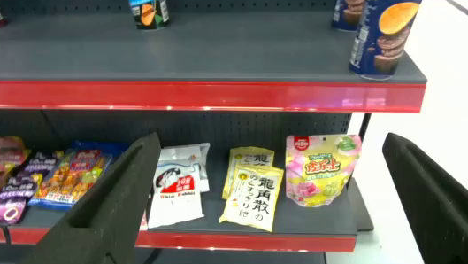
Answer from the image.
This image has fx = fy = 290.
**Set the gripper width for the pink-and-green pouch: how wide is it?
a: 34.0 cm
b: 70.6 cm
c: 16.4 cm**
c

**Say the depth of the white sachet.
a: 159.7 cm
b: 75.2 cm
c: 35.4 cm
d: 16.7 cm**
b

